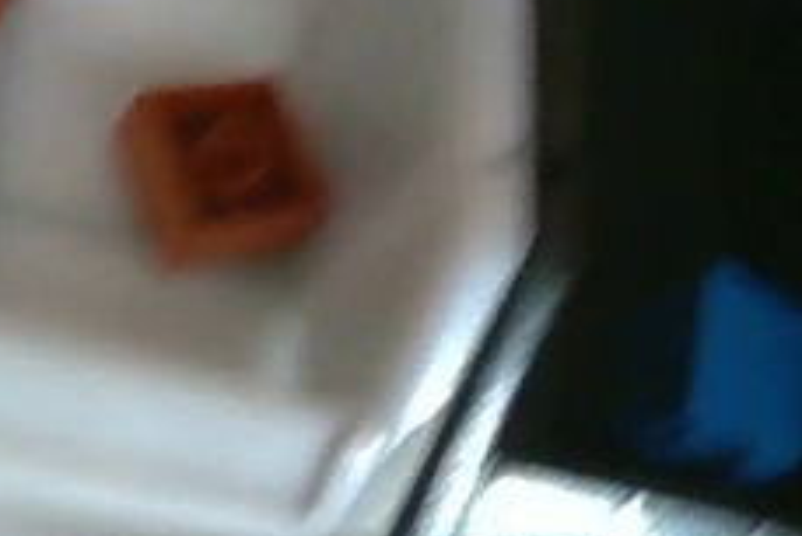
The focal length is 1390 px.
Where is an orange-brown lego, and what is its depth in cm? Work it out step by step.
Location: (222, 173)
Endpoints: (130, 181), (314, 160)
Size in pixels = √((314 - 130)² + (181 - 160)²) = 185 px
True size ≈ 3.6 cm
Depth = focal length · true size / size in pixels = 1390 · 3.6 / 185 = 27.0 cm
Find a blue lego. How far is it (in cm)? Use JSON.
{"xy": [719, 359], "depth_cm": 30.2}
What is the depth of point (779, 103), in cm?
35.1
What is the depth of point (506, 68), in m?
0.237
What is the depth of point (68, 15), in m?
0.288
